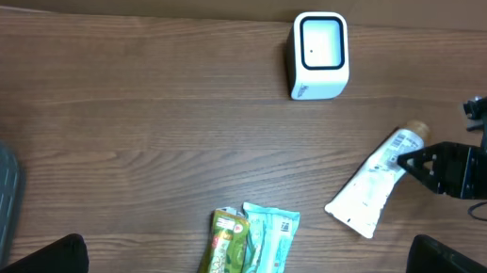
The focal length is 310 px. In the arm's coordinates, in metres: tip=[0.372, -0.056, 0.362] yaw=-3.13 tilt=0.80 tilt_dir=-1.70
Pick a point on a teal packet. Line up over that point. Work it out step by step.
Teal packet: pixel (273, 222)
Going straight down, the gripper lands at: (207, 249)
Error right in the picture ~ 0.094 m
Error up in the picture ~ 0.038 m
Picture right, in the arm's axes = (cos(yaw), sin(yaw)) = (cos(-3.13), sin(-3.13)) = (-1.000, -0.012)
Picture up, in the arm's axes = (-sin(yaw), cos(yaw)) = (0.012, -1.000)
Move = error right * picture right + error up * picture up = 0.094 * (-1.000, -0.012) + 0.038 * (0.012, -1.000) = (-0.094, -0.039) m
Target = tip + move = (0.372, -0.056) + (-0.094, -0.039) = (0.278, -0.095) m
Length of the move = sqrt((-0.094)**2 + (-0.039)**2) = 0.102 m
Already lined up (within 0.02 m)? 0.102 >= 0.02, so no
